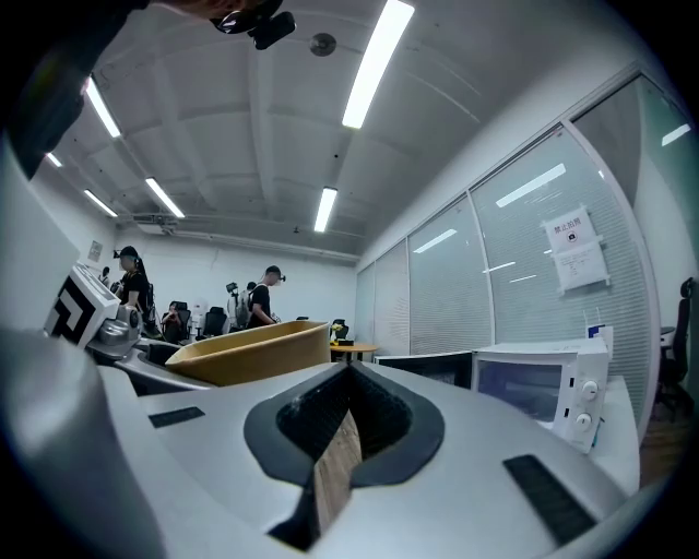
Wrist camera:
[request] How much more distant than point [340, 138] is point [281, 215]? Tell me briefly.
[reply] Looks like 1.78 meters.
[request] Give me the direct distance from the container at [246, 353] to point [265, 187]. Tell me briefly.
[reply] Somewhere around 3.57 meters.
[request] Camera-to-container at [246, 353] range? Tell me briefly.
[reply] Around 0.11 meters.
[request] What's the camera depth reading for point [265, 187]? Answer in a sentence.
[reply] That's 2.74 meters.
[request] Which has the lower depth value, point [466, 211] or point [285, 152]? Tell me briefly.
[reply] point [466, 211]
[request] Is it point [301, 274] or point [433, 337] that's closer to the camera? Answer in a sentence.
[reply] Point [433, 337] is closer to the camera.
